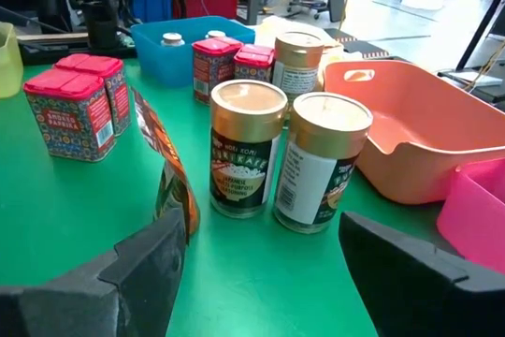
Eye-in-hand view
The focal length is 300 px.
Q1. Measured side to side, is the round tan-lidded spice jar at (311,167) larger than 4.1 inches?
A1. no

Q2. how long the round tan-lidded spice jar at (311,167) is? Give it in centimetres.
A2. 11.9 centimetres

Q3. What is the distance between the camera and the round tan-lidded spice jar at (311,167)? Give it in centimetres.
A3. 22.0 centimetres

